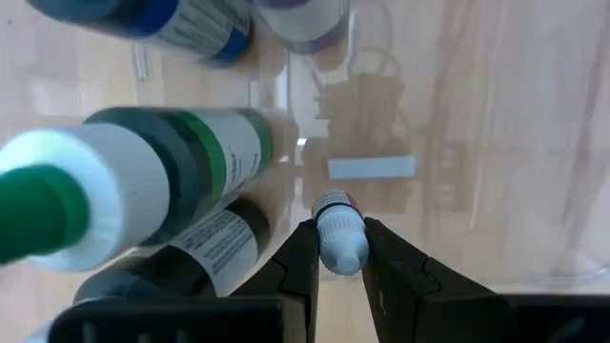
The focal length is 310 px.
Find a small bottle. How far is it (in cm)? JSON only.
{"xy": [335, 212], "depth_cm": 10.0}
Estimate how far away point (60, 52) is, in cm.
13.7
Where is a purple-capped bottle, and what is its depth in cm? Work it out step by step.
Pixel: (308, 23)
Edges: (270, 26), (347, 26)
Size in pixels = 347 - 270 = 77 px
Physical size ≈ 3.1 cm
Depth = focal length · physical size / size in pixels = 310 · 3.1 / 77 = 12.5 cm
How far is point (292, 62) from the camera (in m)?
0.128
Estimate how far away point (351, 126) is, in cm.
13.2
